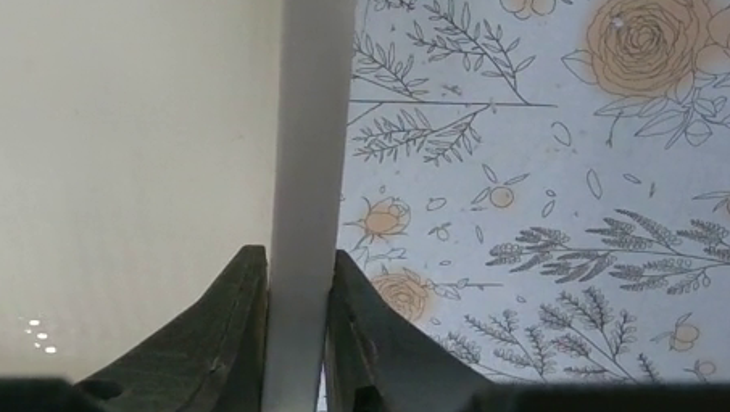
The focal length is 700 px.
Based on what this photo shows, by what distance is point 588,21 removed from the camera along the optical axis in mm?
251

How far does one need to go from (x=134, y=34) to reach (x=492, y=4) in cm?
13.3

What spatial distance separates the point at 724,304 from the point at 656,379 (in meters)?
0.044

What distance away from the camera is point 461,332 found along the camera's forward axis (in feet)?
1.026

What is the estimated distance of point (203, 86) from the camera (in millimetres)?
263

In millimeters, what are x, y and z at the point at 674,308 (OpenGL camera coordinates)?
(125, -42, -299)

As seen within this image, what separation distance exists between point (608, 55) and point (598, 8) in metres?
0.017

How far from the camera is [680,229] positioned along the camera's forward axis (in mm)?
283

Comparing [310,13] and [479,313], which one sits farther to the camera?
[479,313]

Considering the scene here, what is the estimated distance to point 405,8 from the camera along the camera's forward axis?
0.830ft

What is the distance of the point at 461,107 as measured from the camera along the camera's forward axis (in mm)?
268

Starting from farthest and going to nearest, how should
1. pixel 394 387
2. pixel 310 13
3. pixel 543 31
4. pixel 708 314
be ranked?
pixel 708 314 > pixel 543 31 > pixel 310 13 > pixel 394 387

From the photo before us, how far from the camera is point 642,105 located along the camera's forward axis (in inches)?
10.35

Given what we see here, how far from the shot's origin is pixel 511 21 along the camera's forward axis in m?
0.253

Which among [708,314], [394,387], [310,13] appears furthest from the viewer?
[708,314]

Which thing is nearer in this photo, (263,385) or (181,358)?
(181,358)

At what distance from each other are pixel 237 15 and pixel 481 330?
0.553 feet

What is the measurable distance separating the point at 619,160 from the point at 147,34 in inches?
7.30

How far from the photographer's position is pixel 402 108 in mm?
270

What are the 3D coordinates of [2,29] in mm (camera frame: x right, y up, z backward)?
(-144, 70, -261)

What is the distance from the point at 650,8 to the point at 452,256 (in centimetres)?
11.9

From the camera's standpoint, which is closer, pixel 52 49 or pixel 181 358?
pixel 181 358

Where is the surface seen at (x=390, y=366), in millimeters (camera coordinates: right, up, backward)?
(3, -19, -86)
